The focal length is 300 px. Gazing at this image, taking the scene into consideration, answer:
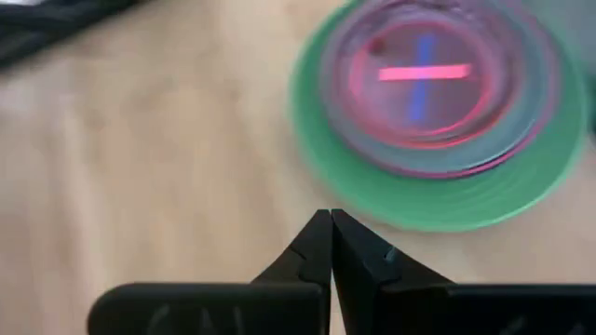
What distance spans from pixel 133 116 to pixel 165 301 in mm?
390

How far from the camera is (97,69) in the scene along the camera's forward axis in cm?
40.0

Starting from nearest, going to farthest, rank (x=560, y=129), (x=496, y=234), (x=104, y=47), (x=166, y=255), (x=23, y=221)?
(x=560, y=129) → (x=496, y=234) → (x=166, y=255) → (x=23, y=221) → (x=104, y=47)

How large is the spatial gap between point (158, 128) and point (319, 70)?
0.204m

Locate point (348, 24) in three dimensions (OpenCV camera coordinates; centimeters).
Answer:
(4.7, -13.8, 28.7)

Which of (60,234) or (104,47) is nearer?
(60,234)

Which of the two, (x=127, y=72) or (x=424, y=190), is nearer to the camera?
(x=424, y=190)

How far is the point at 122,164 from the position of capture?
0.352 meters

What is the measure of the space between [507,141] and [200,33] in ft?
1.180

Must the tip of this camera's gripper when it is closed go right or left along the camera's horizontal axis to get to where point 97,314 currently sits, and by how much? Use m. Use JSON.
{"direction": "left", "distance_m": 0.035}

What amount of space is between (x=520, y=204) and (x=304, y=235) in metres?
0.224

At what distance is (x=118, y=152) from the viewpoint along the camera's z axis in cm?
35.7

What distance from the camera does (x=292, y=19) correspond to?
36.5 centimetres

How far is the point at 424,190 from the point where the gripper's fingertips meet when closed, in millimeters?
175

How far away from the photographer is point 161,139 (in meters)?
0.352

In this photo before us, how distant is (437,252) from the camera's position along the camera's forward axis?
0.889 ft

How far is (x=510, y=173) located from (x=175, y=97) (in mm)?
357

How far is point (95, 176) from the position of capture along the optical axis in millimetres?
354

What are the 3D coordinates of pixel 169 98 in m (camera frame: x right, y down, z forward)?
(-0.157, -0.087, 0.365)

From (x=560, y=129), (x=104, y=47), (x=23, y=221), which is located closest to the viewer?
(x=560, y=129)

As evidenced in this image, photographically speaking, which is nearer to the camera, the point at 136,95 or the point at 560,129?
the point at 560,129

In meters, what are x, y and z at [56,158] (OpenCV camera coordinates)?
(-0.303, -0.013, 0.371)

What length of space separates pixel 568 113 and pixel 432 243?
0.500 ft

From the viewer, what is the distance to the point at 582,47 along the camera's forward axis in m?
0.272

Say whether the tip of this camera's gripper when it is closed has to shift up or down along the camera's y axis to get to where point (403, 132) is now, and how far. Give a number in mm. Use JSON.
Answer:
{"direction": "up", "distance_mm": 50}

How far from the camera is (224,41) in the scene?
1.227ft

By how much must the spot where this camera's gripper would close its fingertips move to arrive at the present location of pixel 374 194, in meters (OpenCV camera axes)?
(0.055, 0.003, 0.151)
